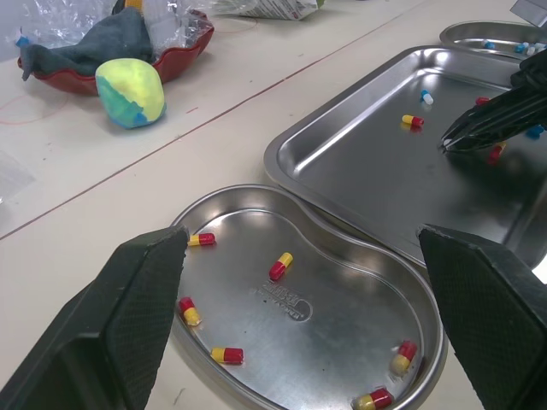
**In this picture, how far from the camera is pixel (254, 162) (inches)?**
Pixel (254, 162) is at a depth of 11.6 in.

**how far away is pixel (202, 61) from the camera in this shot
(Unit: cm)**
The depth of pixel (202, 61) is 46.7 cm.

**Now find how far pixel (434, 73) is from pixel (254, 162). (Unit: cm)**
The straight-line distance between pixel (254, 162) and pixel (434, 73) is 26.0 cm.

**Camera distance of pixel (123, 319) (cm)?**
Along the camera's viewing axis, pixel (123, 319) is 6.1 cm out.

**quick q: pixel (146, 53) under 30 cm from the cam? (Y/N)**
N

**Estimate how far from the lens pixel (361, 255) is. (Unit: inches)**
Measured from the camera, pixel (361, 255) is 8.5 in away.

